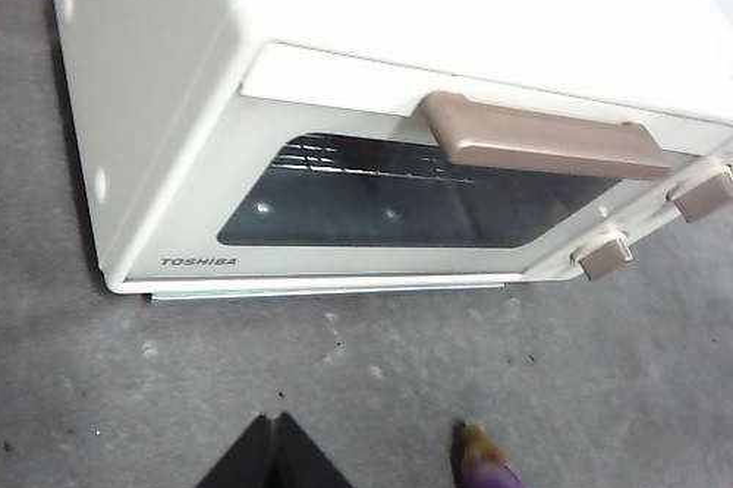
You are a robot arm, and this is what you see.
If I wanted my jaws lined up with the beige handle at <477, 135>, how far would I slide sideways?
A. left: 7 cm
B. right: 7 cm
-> B
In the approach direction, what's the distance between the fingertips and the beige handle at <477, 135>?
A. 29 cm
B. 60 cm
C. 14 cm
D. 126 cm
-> C
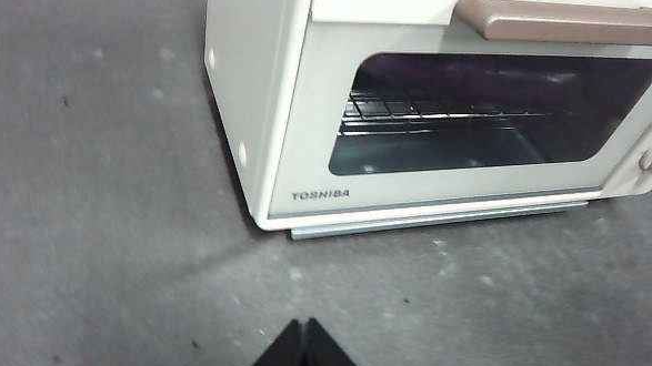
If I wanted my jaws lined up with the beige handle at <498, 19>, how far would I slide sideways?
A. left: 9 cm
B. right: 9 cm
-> B
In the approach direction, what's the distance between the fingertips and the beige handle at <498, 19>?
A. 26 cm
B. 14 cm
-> B
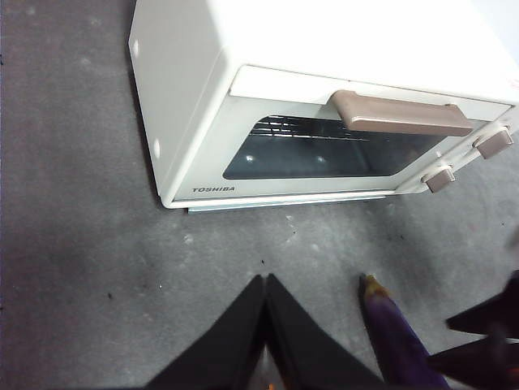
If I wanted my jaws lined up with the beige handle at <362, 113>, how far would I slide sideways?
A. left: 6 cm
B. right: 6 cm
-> B
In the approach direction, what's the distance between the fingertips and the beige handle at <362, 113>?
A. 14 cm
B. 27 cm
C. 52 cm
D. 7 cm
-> A
